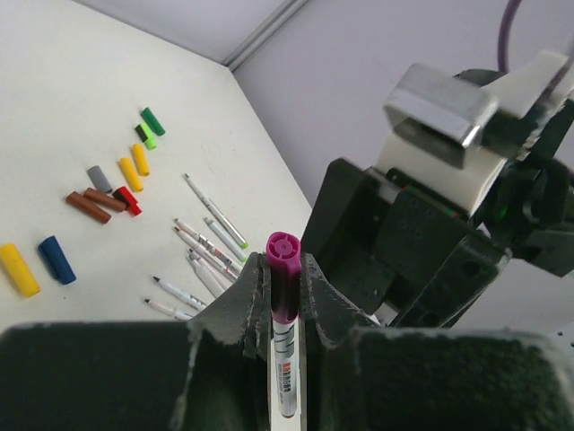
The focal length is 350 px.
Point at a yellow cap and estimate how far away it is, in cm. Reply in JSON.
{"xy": [21, 274], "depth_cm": 25.8}
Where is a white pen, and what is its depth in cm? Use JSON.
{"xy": [184, 296], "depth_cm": 37.3}
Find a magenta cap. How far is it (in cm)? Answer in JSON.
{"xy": [283, 247], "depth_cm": 12.2}
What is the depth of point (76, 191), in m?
0.330
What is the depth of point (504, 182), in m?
0.230
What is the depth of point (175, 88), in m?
0.598
